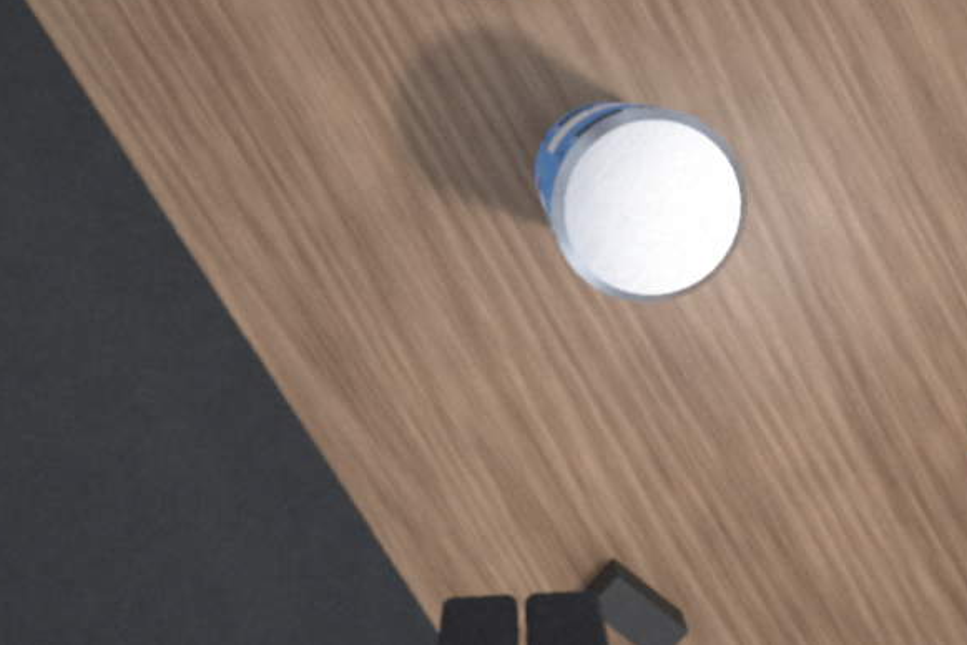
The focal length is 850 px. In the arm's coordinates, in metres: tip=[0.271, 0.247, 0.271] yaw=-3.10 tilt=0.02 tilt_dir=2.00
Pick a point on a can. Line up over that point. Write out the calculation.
Can: at (642, 198)
Where the gripper would land: (501, 215)
Error right in the picture ≈ 0.046 m
Error up in the picture ≈ 0.022 m
Picture right, in the arm's axes = (cos(yaw), sin(yaw)) = (cos(-3.10), sin(-3.10)) = (-0.999, -0.042)
Picture up, in the arm's axes = (-sin(yaw), cos(yaw)) = (0.042, -0.999)
Move = error right * picture right + error up * picture up = 0.046 * (-0.999, -0.042) + 0.022 * (0.042, -0.999) = (-0.045, -0.024) m
Target = tip + move = (0.271, 0.247) + (-0.045, -0.024) = (0.226, 0.223) m
Length of the move = sqrt((-0.045)^2 + (-0.024)^2) = 0.051 m
Lined up before moving (within 0.02 m)? 0.051 >= 0.02, so no
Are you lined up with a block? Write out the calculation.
Block: at (637, 609)
Where the gripper would land: (501, 215)
Error right in the picture ≈ 0.058 m
Error up in the picture ≈ -0.194 m
Picture right, in the arm's axes = (cos(yaw), sin(yaw)) = (cos(-3.10), sin(-3.10)) = (-0.999, -0.042)
Picture up, in the arm's axes = (-sin(yaw), cos(yaw)) = (0.042, -0.999)
Move = error right * picture right + error up * picture up = 0.058 * (-0.999, -0.042) + (-0.194) * (0.042, -0.999) = (-0.066, 0.191) m
Target = tip + move = (0.271, 0.247) + (-0.066, 0.191) = (0.205, 0.438) m
Length of the move = sqrt((-0.066)^2 + 0.191^2) = 0.202 m
Lined up (within 0.02 m)? 0.202 >= 0.02, so no
